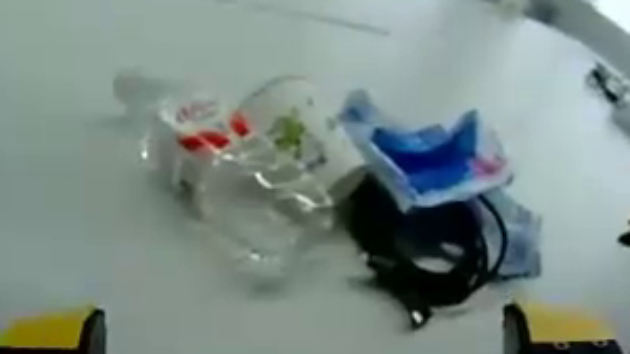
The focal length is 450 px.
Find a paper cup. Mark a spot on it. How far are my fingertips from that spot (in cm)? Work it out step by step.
Where the fingertips would meet: pixel (281, 296), depth ≈ 12.4 cm
Paper cup: pixel (285, 109), depth ≈ 28.8 cm
Forward = object depth - fingertip depth = 28.8 - 12.4 = 16.4 cm
Right of the fingertips ≈ 0.0 cm
Down from the fingertips ≈ -6.0 cm
Total distance = sqrt(forward^2 + right^2 + down^2) = sqrt(16.4^2 + 0.0^2 + (-6.0)^2) = 17.5 cm
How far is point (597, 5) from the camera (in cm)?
215.6
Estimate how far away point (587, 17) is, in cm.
223.6
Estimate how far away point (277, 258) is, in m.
0.261
